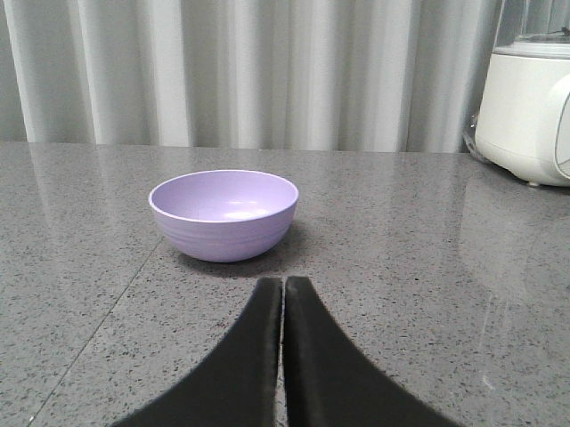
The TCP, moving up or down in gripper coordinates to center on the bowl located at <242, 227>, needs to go 7 centimetres down.
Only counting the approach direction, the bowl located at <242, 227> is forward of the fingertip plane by 21 centimetres.
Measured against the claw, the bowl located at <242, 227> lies left.
